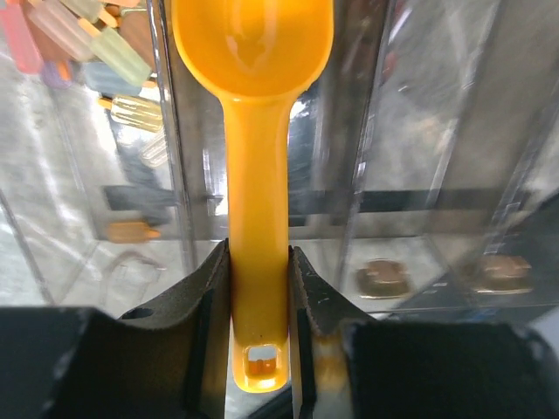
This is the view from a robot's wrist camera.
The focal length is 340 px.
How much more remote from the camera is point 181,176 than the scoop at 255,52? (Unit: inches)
3.3
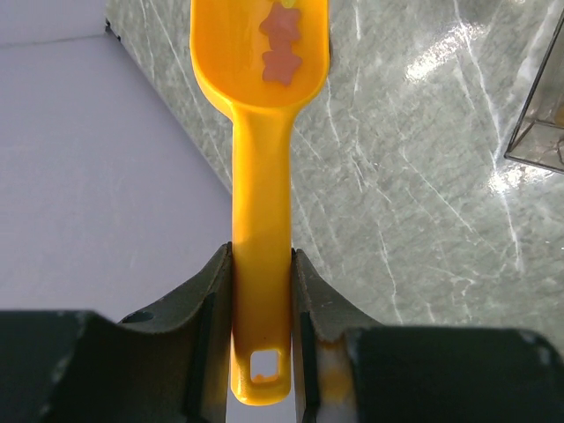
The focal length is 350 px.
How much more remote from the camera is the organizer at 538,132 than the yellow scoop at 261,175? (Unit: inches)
4.5
